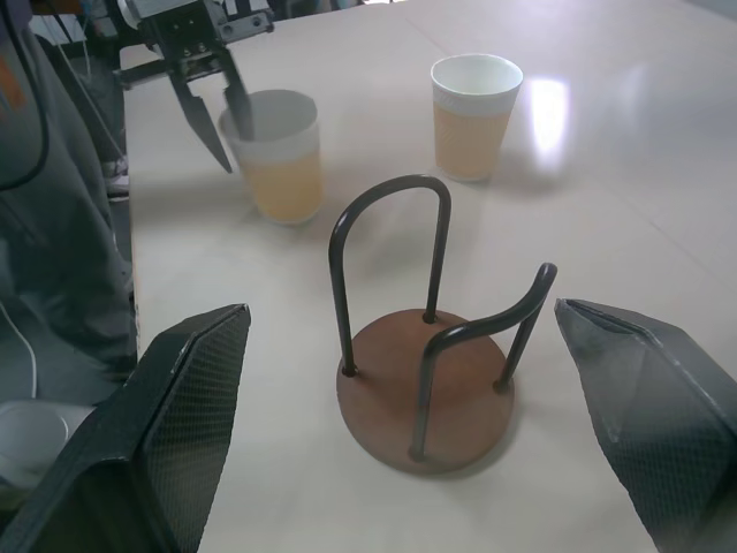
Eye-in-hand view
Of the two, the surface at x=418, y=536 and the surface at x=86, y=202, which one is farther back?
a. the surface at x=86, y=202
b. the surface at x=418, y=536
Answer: a
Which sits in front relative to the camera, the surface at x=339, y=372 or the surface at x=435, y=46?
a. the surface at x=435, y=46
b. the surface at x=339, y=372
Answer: b
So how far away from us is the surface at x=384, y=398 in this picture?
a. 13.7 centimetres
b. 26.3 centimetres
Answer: b
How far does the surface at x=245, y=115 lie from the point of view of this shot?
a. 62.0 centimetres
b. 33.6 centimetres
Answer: b
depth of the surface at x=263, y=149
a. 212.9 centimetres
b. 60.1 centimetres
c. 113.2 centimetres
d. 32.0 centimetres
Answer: d
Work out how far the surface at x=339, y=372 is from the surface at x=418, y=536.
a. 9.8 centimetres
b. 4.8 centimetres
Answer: a
